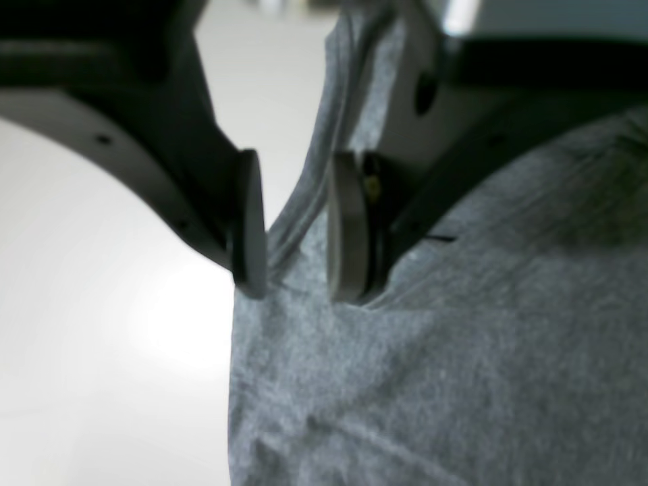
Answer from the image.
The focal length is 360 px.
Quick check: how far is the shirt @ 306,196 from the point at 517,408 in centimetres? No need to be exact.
16 centimeters.
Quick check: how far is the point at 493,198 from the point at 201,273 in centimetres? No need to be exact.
20 centimeters.
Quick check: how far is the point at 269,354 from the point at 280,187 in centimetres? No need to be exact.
11 centimeters.
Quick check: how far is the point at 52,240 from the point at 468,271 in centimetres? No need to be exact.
34 centimeters.
